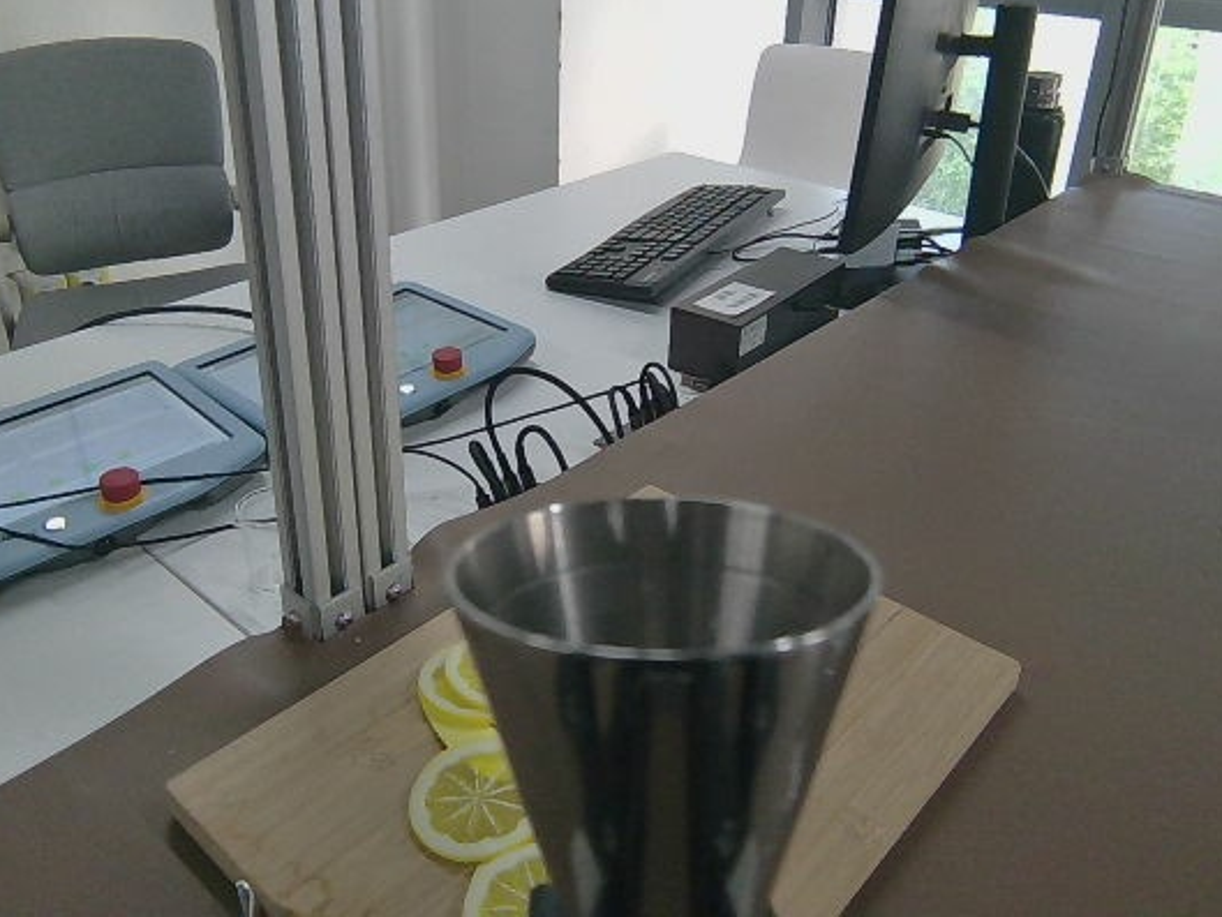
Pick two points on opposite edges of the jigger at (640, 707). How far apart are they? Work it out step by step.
Physical span ≈ 6.4 cm
Edge pixels: (493, 707), (835, 707)
Apparent span = 835 - 493 = 342 px
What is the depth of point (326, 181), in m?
0.474
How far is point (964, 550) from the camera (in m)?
0.646
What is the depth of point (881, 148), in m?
1.004
